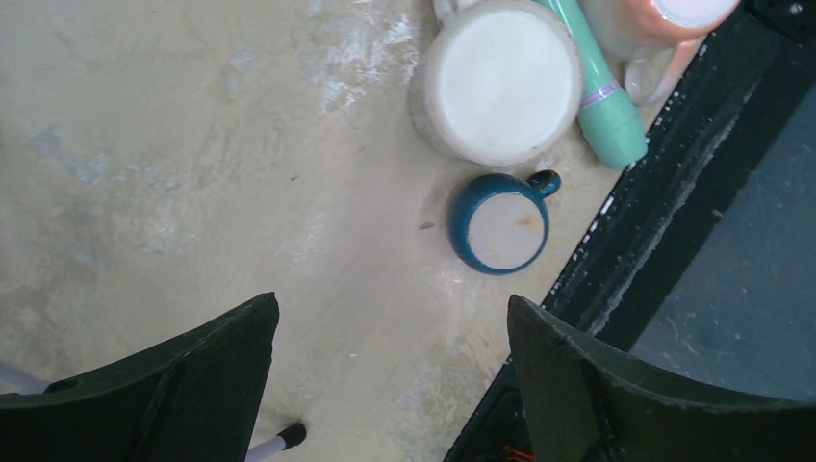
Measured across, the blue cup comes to 3.2 in.
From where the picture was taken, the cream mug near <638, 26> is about 11.4 in away.
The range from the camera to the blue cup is 12.6 in.
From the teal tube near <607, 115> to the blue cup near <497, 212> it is 4.9 in.
